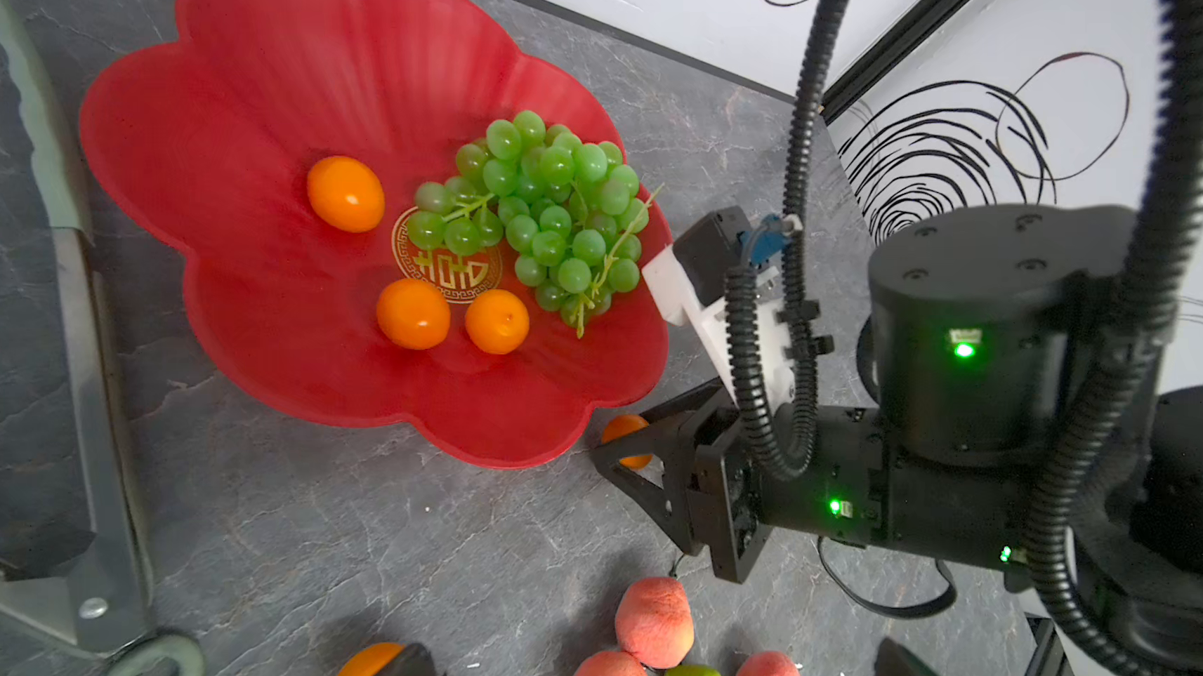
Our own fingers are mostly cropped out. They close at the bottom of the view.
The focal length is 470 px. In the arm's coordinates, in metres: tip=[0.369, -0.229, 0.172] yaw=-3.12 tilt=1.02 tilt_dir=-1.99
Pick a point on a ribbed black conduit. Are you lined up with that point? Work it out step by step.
Ribbed black conduit: at (784, 462)
Going straight down, the gripper lands at: (445, 641)
Error right in the image ≈ 0.070 m
Error up in the image ≈ 0.054 m
Image right, in the arm's axes = (cos(yaw), sin(yaw)) = (cos(-3.12), sin(-3.12)) = (-1.000, -0.022)
Image up, in the arm's axes = (-sin(yaw), cos(yaw)) = (0.022, -1.000)
Move = error right · image right + error up · image up = 0.070 · (-1.000, -0.022) + 0.054 · (0.022, -1.000) = (-0.069, -0.056) m
Target = tip + move = (0.369, -0.229) + (-0.069, -0.056) = (0.300, -0.285) m
Distance to move = √((-0.069)² + (-0.056)²) = 0.089 m
Lined up (within 0.02 m)? 0.089 ≥ 0.02, so no
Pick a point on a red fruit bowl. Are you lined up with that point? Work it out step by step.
Red fruit bowl: at (312, 64)
Going straight down, the gripper lands at: (445, 641)
Error right in the image ≈ -0.109 m
Error up in the image ≈ 0.241 m
Image right, in the arm's axes = (cos(yaw), sin(yaw)) = (cos(-3.12), sin(-3.12)) = (-1.000, -0.022)
Image up, in the arm's axes = (-sin(yaw), cos(yaw)) = (0.022, -1.000)
Move = error right · image right + error up · image up = -0.109 · (-1.000, -0.022) + 0.241 · (0.022, -1.000) = (0.114, -0.239) m
Target = tip + move = (0.369, -0.229) + (0.114, -0.239) = (0.483, -0.468) m
Distance to move = √(0.114² + (-0.239)²) = 0.265 m
Lined up (within 0.02 m)? 0.265 ≥ 0.02, so no
